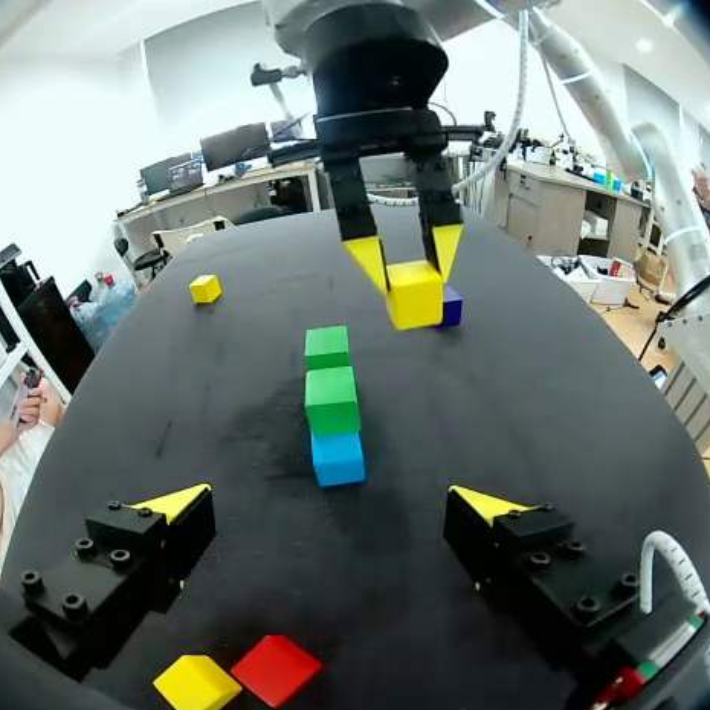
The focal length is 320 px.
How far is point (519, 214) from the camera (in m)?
1.622
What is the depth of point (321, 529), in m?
0.185
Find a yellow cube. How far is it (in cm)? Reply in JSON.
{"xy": [413, 298], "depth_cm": 18.0}
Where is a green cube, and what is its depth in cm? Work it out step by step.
Location: (332, 408)
Edges: (327, 368), (335, 434)
Size in pixels = sqrt((335 - 327)^2 + (434 - 368)^2) = 66 px
True size: about 4.2 cm
Distance = focal length * true size / size in pixels = 320 * 4.2 / 66 = 20.4 cm
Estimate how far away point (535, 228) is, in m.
1.510
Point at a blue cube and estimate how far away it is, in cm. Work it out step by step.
Location: (338, 457)
Edges: (313, 461), (363, 454)
Size in pixels = sqrt((363 - 313)^2 + (461 - 454)^2) = 50 px
True size: about 3.0 cm
Distance = focal length * true size / size in pixels = 320 * 3.0 / 50 = 19.2 cm
